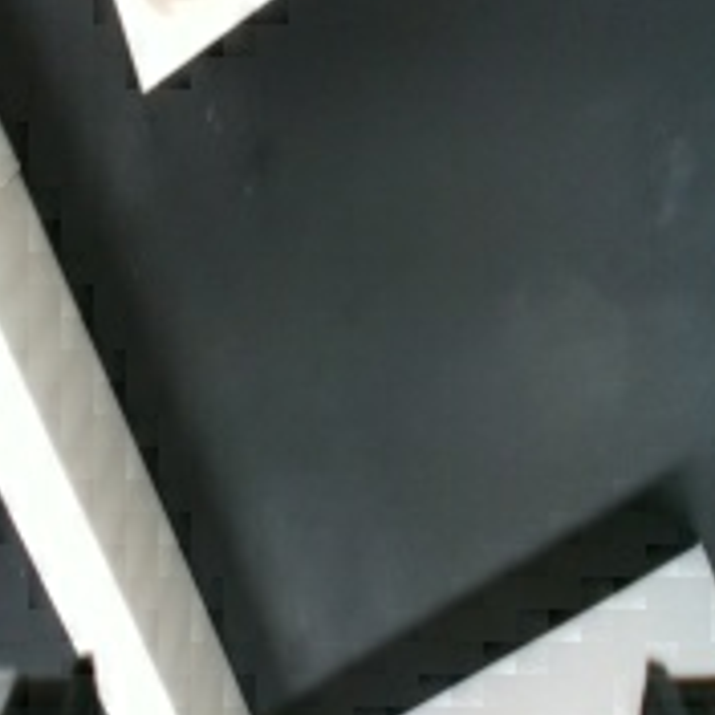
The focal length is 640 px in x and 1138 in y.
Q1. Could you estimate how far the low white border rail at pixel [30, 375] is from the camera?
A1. 16.9 cm

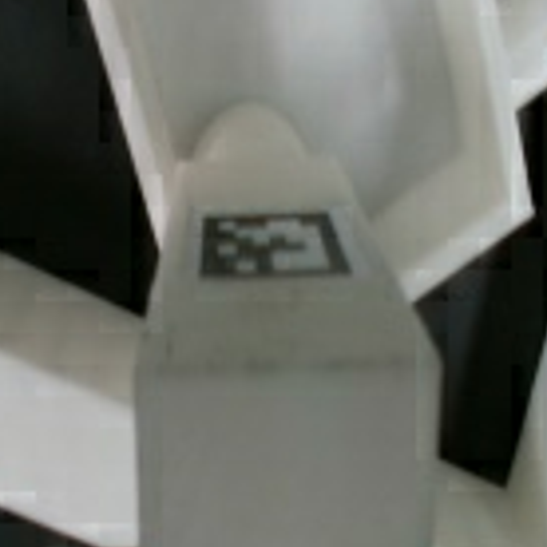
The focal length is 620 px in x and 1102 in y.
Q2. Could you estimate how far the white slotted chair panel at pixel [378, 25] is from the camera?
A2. 14.9 cm

